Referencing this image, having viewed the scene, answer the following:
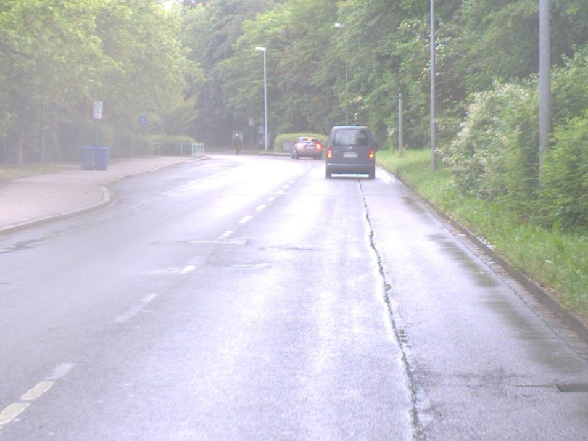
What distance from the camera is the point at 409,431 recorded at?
11.0 meters

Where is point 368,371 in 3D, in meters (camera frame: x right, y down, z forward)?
(0.46, 0.94, 13.28)

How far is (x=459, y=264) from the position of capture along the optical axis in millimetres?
23970

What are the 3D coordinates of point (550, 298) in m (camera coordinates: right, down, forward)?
(2.38, 0.72, 19.58)

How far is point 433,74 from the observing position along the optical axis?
224ft

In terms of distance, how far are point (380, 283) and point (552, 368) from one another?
733 centimetres

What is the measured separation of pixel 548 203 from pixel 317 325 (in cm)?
1151

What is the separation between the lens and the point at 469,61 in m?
65.8

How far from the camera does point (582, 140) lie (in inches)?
978

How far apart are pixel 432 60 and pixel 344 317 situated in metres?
50.9

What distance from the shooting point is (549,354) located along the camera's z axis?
1486cm

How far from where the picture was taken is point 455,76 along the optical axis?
219ft

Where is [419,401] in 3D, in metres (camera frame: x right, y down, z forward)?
(0.72, 1.03, 12.11)

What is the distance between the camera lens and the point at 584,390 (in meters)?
12.8

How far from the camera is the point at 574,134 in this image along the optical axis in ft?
88.4

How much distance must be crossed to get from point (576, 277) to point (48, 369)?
276 inches
